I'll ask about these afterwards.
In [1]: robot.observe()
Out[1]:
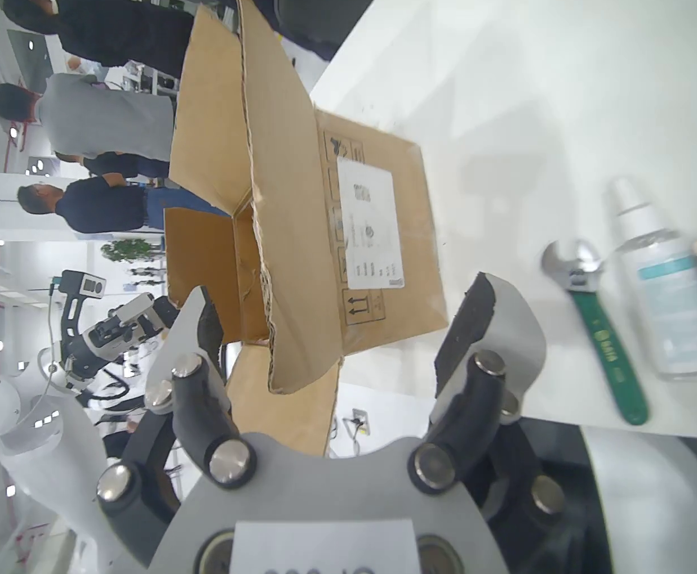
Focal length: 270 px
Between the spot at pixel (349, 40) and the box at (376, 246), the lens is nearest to the box at (376, 246).
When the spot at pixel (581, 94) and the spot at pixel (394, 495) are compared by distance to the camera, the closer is the spot at pixel (394, 495).
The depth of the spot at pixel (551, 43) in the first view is 8.6 in.
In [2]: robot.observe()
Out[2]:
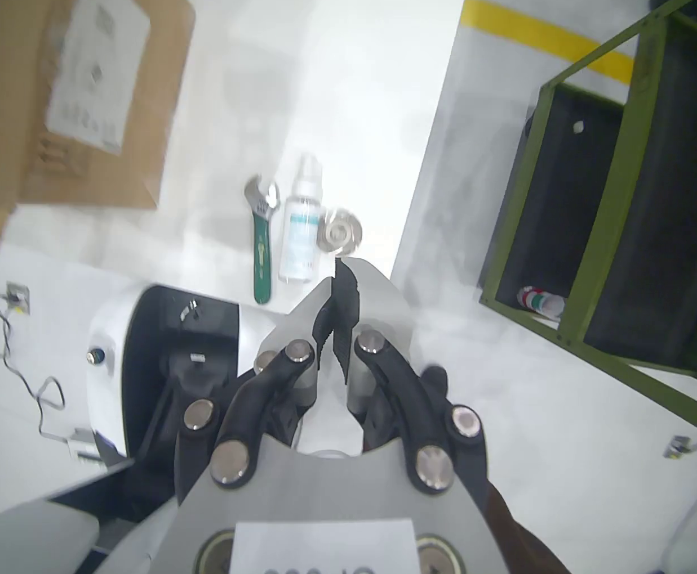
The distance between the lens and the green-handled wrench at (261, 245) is 12.7 in.
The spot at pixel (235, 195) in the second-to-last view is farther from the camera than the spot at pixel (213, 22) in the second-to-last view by 8.6 in.
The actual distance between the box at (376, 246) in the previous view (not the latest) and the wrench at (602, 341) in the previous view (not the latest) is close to 7.9 in.
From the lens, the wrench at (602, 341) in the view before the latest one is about 8.2 in away.
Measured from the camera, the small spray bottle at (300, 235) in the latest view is 11.4 in away.
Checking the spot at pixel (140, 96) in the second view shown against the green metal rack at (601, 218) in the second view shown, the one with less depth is the spot at pixel (140, 96) in the second view shown.
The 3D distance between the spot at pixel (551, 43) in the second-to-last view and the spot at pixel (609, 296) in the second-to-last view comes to 8.9 in.
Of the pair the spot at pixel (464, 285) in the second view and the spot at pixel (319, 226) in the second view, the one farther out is the spot at pixel (464, 285) in the second view.
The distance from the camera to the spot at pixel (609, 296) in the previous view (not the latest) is 8.2 in.
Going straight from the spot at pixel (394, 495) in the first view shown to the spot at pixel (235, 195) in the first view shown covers 18.2 in.
